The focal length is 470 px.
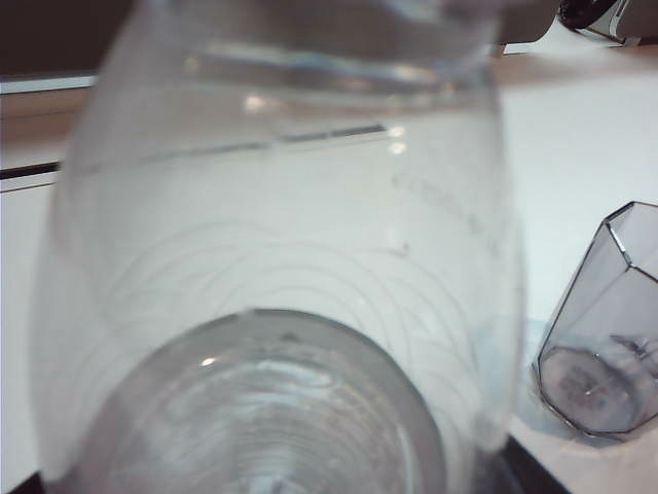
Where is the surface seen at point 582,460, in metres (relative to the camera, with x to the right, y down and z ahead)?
(0.121, 0.105, 0.232)

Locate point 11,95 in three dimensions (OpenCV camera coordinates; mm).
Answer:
(-294, -138, 421)

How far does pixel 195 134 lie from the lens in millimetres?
386

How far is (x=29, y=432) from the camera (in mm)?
204

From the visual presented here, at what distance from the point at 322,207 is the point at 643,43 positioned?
1.004 m

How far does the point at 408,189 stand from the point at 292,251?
0.130 m

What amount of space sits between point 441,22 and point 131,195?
0.464 m

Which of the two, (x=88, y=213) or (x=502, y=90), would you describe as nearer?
(x=88, y=213)

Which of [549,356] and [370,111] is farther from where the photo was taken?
[370,111]

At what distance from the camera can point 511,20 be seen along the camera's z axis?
2.274 feet

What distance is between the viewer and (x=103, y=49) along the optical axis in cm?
43.6

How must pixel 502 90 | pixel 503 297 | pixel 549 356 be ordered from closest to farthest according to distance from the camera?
pixel 549 356 < pixel 503 297 < pixel 502 90

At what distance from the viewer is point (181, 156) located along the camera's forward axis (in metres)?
0.363

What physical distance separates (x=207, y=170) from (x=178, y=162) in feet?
0.074

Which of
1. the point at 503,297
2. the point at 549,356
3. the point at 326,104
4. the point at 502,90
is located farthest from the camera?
the point at 502,90

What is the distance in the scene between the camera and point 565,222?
40.1 centimetres

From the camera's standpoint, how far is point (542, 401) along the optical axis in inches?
10.05

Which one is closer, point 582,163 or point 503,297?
point 503,297

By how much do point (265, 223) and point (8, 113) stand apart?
25.7 cm

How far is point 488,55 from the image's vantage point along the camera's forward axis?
714mm

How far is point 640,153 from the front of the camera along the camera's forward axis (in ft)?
1.765

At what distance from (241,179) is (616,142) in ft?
1.479

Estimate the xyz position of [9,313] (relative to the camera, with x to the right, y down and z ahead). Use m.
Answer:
(-0.174, 0.035, 0.249)
